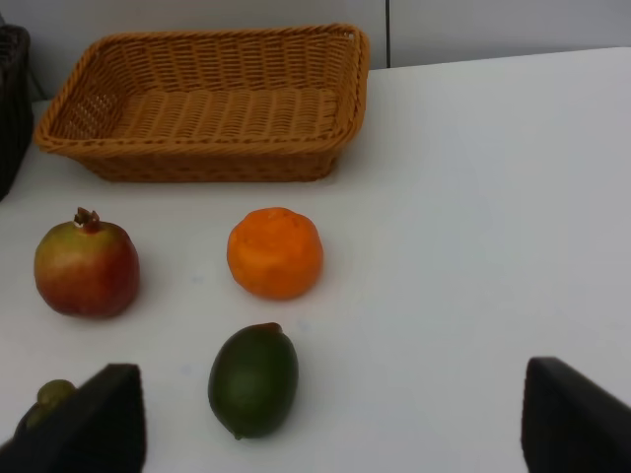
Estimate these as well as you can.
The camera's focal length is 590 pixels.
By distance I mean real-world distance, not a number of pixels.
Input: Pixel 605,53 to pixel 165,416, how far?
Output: About 22.5 in apart.
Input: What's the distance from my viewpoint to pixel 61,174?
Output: Close to 23.7 in.
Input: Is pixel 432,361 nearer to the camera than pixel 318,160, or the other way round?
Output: That's pixel 432,361.
